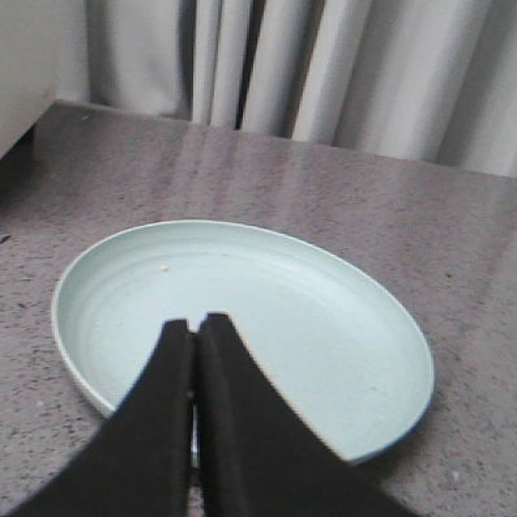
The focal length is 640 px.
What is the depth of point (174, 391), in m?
0.09
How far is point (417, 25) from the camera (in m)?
0.66
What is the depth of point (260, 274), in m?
0.41
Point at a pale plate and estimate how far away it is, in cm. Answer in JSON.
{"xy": [329, 334], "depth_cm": 37.1}
